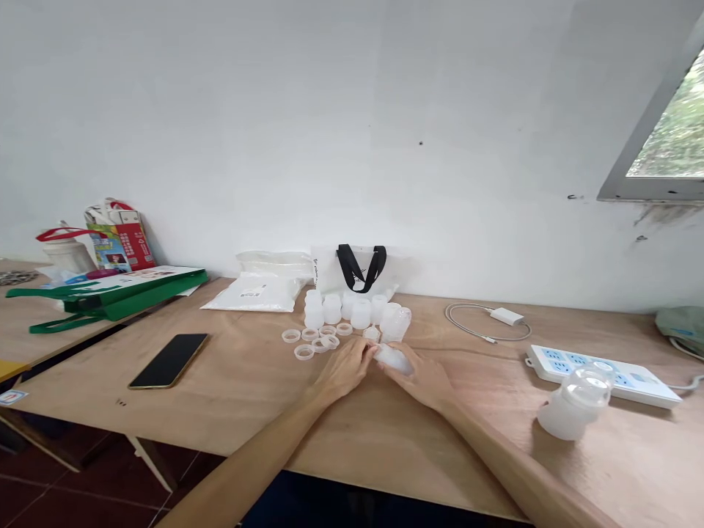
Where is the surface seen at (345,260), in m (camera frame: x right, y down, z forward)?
(-0.017, -0.013, 0.592)

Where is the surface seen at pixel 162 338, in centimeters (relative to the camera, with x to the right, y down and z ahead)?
(-47.0, 24.3, 54.9)

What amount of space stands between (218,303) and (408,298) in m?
0.614

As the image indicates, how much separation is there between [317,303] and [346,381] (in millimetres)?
267

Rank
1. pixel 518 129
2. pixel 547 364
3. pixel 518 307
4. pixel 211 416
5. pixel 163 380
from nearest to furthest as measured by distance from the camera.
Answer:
pixel 211 416
pixel 163 380
pixel 547 364
pixel 518 129
pixel 518 307

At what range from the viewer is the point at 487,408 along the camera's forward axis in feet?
1.352

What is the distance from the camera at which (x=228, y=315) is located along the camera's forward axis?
2.135ft

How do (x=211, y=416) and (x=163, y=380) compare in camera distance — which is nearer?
(x=211, y=416)

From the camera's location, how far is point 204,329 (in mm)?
589

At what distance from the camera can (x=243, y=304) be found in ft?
2.201

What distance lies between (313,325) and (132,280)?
1.948ft

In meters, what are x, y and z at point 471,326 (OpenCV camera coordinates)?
(0.325, 0.226, 0.661)

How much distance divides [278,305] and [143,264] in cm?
62.3

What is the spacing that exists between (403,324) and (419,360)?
0.105 m

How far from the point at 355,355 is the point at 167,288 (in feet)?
2.280

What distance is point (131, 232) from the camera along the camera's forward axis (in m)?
0.786

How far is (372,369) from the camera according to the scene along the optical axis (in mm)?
454

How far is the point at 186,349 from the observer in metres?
0.501

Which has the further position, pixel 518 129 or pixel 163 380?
pixel 518 129

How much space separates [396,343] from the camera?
452 millimetres

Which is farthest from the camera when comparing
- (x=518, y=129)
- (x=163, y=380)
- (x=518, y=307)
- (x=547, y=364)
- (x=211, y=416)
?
(x=518, y=307)

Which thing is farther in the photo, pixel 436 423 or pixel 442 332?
pixel 442 332

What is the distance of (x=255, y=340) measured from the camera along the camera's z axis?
55.3cm
